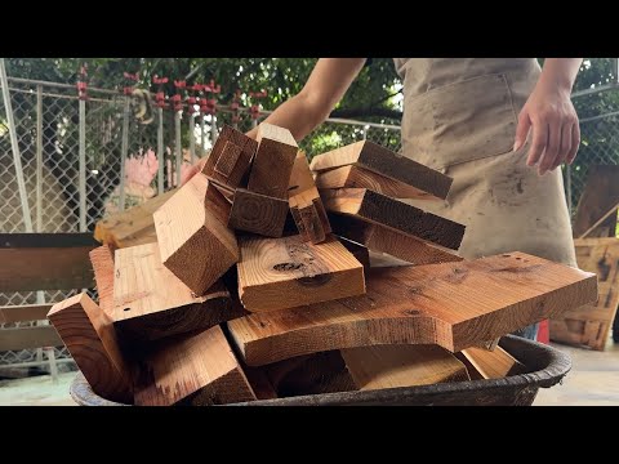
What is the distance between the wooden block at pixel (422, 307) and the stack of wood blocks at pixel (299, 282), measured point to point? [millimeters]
169
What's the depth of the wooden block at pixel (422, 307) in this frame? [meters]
1.083
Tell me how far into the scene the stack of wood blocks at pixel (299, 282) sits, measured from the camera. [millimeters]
1063
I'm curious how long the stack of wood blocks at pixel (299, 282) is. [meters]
0.753
